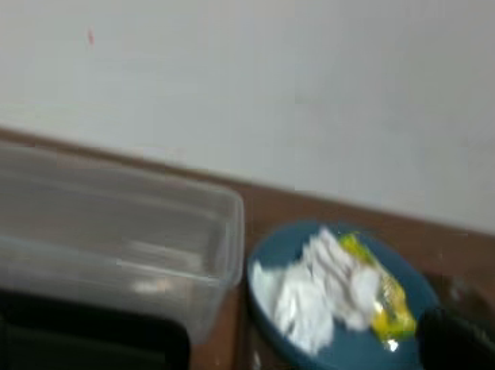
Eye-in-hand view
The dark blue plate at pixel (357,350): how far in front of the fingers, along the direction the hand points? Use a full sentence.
The fingertips would come level with the dark blue plate at pixel (357,350) after a forward move of 24.5 cm.
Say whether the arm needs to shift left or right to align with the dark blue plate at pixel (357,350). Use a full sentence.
To bring the tool in line with the dark blue plate at pixel (357,350), nudge it right.
